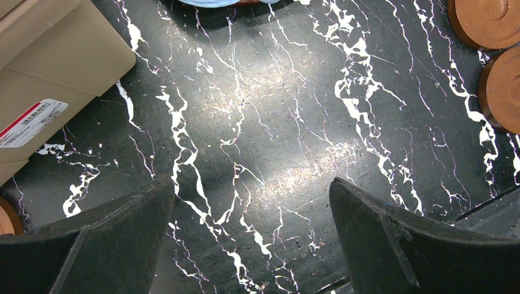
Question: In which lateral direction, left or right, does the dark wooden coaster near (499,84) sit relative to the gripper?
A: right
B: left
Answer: A

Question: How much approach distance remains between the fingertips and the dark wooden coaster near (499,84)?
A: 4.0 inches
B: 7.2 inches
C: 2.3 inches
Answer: B

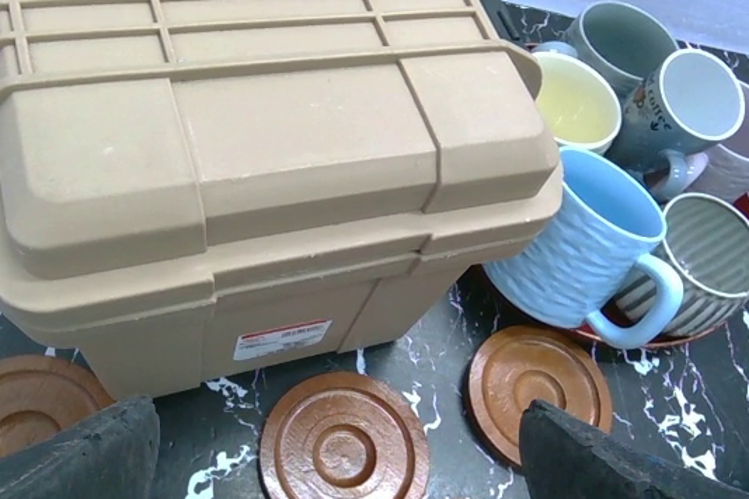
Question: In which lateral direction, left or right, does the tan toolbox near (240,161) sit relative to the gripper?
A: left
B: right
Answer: A

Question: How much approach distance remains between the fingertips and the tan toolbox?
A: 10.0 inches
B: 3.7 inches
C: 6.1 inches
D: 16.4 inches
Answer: B

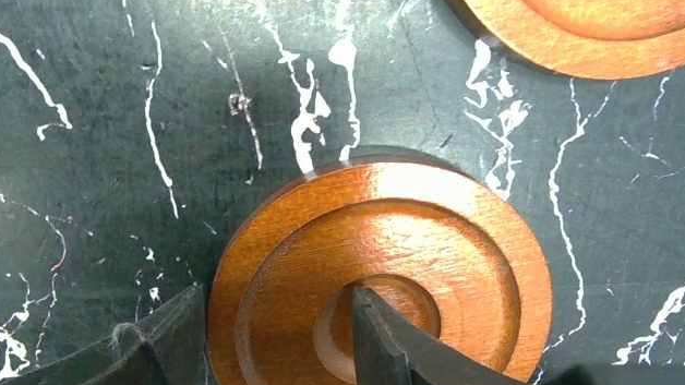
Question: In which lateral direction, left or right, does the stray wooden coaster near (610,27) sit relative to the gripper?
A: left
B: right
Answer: B

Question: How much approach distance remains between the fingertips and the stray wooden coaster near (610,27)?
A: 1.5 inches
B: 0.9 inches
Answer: A

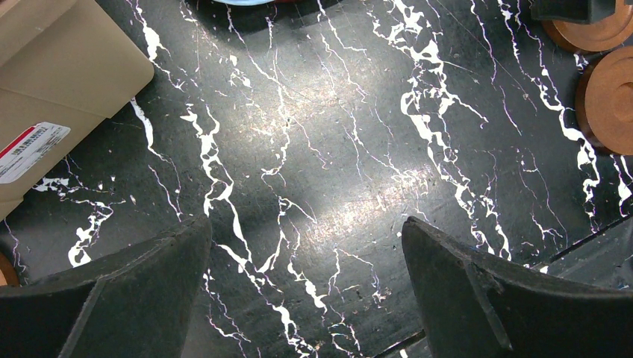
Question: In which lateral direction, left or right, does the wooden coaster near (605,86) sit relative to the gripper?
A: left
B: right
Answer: B

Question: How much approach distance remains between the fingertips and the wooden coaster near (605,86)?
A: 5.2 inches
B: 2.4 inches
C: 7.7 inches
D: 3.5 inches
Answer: C

